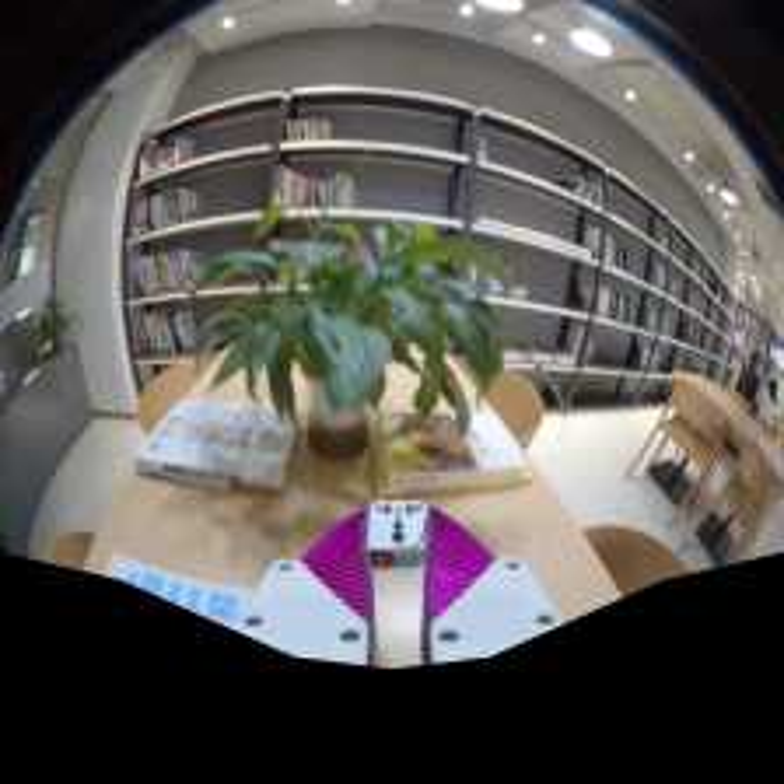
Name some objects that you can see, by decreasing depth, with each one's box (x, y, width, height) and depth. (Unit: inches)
1. book: [581, 224, 21, 35], 65.0 in
2. book: [175, 312, 25, 38], 63.4 in
3. wooden chair: [458, 357, 88, 91], 32.4 in
4. wooden chair: [136, 364, 60, 70], 27.3 in
5. book: [371, 410, 157, 84], 16.4 in
6. book: [136, 399, 162, 91], 15.3 in

